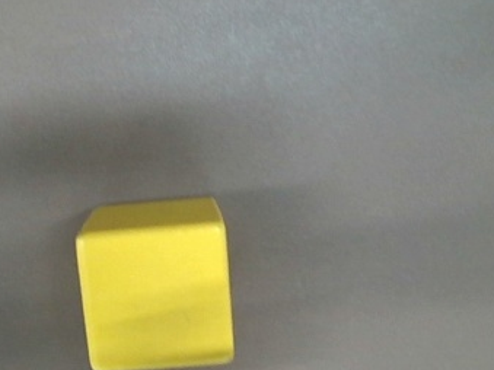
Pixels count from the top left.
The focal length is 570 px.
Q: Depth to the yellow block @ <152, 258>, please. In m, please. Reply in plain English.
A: Measured from the camera, the yellow block @ <152, 258> is 0.185 m away.
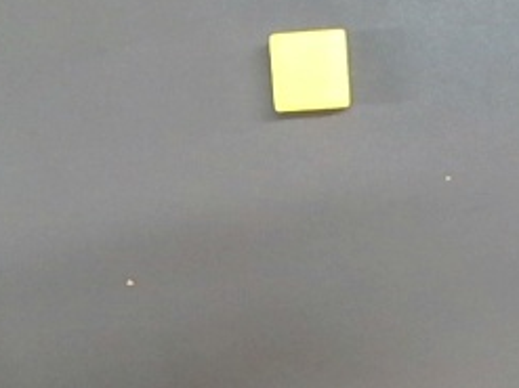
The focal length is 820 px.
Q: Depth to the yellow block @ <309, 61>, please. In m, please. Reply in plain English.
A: Measured from the camera, the yellow block @ <309, 61> is 0.522 m away.
